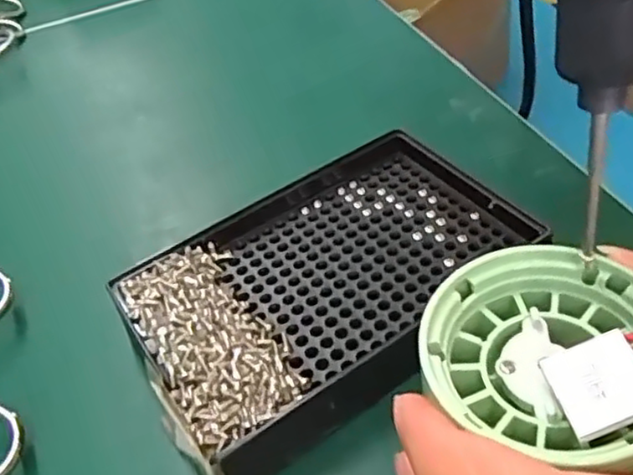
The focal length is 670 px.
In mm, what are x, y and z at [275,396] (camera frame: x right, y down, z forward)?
(-12, 48, 207)

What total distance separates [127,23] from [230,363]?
329mm

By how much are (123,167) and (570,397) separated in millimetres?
263

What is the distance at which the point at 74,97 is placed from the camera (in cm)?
40.4

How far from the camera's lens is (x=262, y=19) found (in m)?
0.444

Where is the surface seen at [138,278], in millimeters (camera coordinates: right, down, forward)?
(-64, 15, 248)

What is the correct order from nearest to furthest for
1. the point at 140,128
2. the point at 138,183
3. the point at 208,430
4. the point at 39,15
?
the point at 208,430 < the point at 138,183 < the point at 140,128 < the point at 39,15

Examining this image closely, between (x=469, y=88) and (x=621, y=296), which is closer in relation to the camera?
(x=621, y=296)

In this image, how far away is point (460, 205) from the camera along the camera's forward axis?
0.265 m

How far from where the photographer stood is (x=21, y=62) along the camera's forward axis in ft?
1.450

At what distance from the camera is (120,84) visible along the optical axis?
1.328 ft

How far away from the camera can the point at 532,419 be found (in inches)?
6.25

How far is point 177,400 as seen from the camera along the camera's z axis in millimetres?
210

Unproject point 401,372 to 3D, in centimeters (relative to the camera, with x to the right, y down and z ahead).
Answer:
(2.9, 4.5, 22.8)

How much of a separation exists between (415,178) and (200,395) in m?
0.129

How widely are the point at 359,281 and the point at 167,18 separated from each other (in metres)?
0.299

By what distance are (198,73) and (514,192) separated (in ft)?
0.689

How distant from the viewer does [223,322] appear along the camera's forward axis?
0.753ft

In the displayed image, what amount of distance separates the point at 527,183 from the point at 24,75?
32.2 cm

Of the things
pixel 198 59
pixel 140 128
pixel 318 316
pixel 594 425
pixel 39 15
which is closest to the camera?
pixel 594 425

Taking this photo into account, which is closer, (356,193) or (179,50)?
(356,193)

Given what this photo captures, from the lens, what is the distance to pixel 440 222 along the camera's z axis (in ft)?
0.852

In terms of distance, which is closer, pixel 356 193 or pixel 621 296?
pixel 621 296
